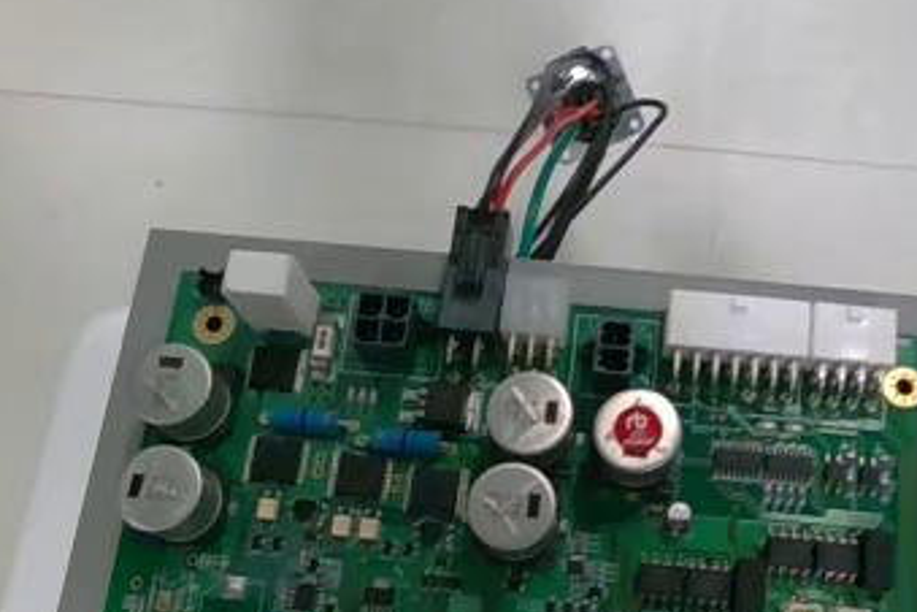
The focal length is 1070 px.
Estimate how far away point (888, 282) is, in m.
0.395
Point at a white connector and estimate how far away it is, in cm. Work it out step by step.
Position in the image: (266, 293)
Endpoints: (222, 289), (317, 295)
Size in the image = sqrt((317 - 222)**2 + (295 - 289)**2) = 95 px
Physical size ~ 2.1 cm
Distance from the camera = focal length * physical size / size in the image = 1070 * 2.1 / 95 = 23.7 cm
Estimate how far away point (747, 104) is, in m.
0.422
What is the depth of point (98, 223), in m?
0.405
